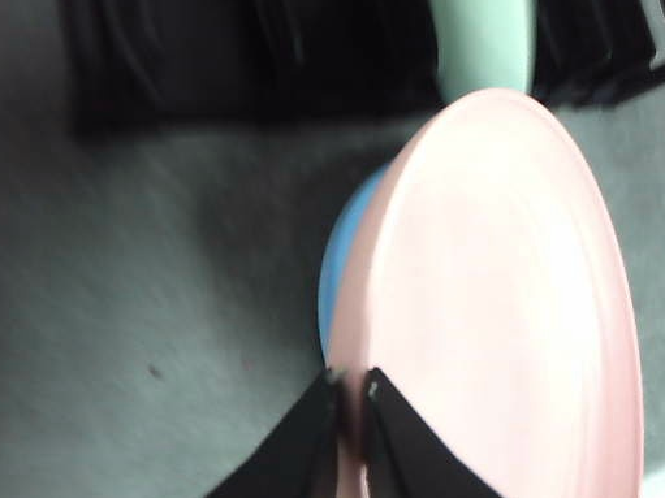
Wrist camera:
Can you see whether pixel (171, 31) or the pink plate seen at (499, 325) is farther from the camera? Pixel (171, 31) is more distant.
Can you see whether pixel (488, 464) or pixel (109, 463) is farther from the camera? Pixel (109, 463) is more distant.
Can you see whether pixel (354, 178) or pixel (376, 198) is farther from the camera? Pixel (354, 178) is more distant.
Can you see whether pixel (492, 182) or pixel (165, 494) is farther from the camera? Pixel (165, 494) is more distant.
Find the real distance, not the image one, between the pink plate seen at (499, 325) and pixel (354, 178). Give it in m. I'd say 0.154 m.
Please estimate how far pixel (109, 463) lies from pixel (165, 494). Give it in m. Looks like 0.029 m.
